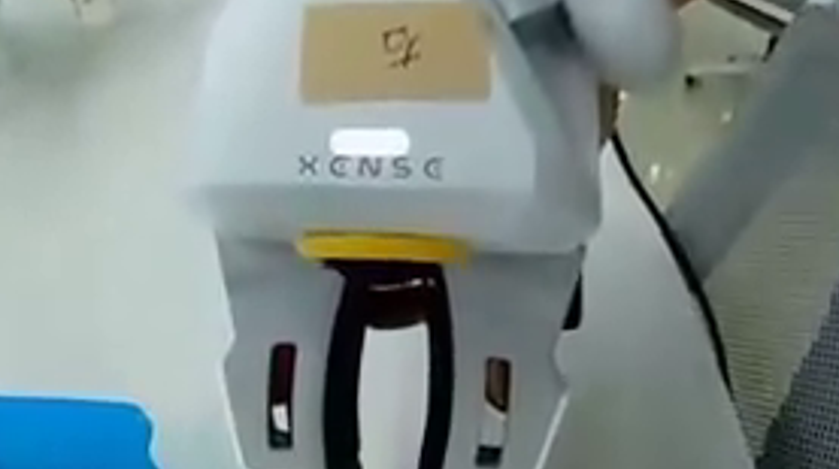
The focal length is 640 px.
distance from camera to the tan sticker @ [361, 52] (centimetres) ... 8.5
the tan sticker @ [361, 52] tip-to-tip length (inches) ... 1.0
